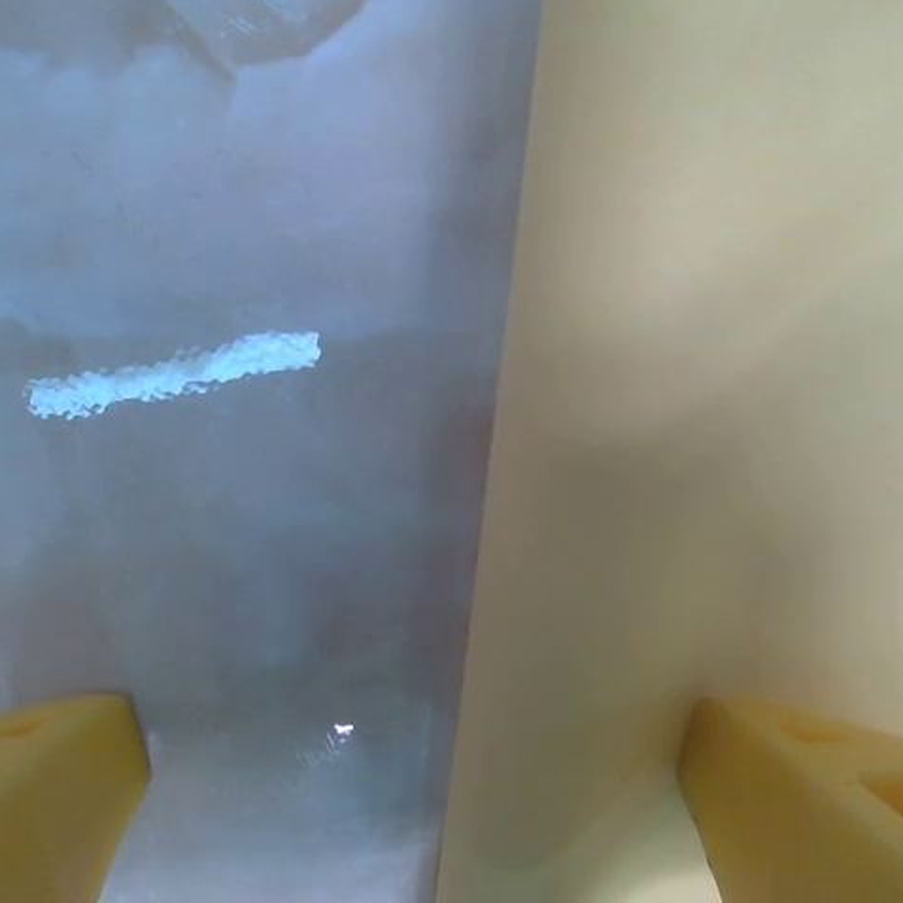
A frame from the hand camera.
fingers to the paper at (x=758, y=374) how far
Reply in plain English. Looks like 6 centimetres.
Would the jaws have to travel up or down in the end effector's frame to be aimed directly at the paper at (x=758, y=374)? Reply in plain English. Move the gripper up.
